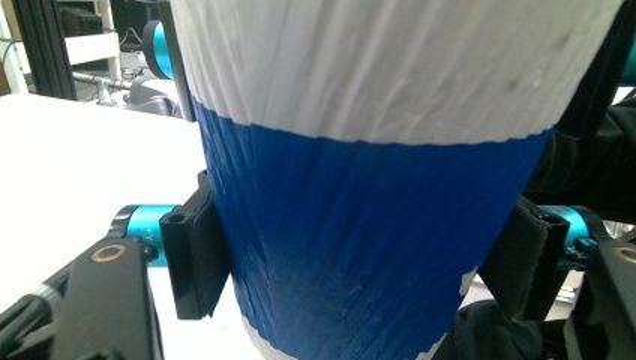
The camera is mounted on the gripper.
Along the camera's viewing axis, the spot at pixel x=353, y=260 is 0.06 m out.
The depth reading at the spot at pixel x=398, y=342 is 0.08 m.
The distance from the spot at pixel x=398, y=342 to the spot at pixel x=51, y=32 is 1.37 m.
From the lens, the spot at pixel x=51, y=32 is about 1.02 m away.
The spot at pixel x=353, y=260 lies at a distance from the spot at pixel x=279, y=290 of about 0.02 m.
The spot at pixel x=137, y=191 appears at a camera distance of 0.33 m.
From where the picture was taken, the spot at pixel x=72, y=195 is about 0.31 m away.
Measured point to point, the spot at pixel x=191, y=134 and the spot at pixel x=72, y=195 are 0.19 m apart.
